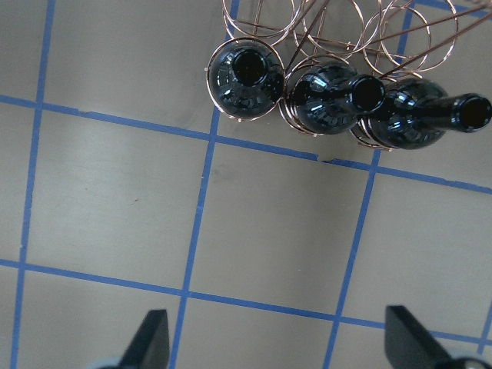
From what the wrist cam shows, up or down to be dead-on the bottle mouths at (370, 93)? up
Teleop check — nudging the hand 70 mm forward, would it still be short of the bottle mouths at (370, 93)? Yes or no? yes
How far does the bottle mouths at (370, 93) sit to either side of the jaws? right: 76 mm
